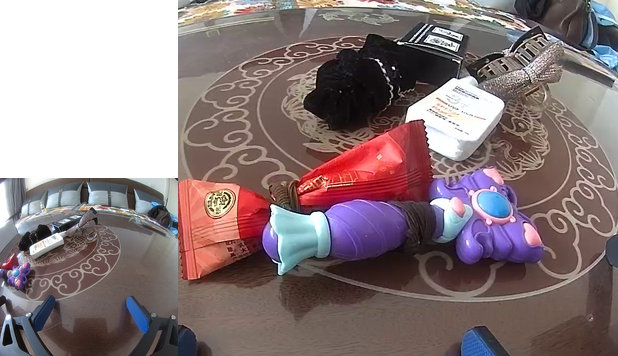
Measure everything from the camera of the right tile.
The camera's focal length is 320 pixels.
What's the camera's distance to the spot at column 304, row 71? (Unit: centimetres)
Maybe 26.5 cm.
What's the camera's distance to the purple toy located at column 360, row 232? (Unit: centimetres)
Maybe 10.8 cm.
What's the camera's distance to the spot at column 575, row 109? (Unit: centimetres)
Maybe 32.5 cm.
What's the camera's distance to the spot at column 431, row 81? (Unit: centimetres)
Maybe 27.2 cm.
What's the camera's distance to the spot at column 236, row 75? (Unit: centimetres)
Maybe 25.2 cm.
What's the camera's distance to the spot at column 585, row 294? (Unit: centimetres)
Maybe 14.1 cm.
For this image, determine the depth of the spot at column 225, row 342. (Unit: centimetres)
It's 9.3 cm away.
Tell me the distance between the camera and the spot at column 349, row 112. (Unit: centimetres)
It's roughly 18.9 cm from the lens.
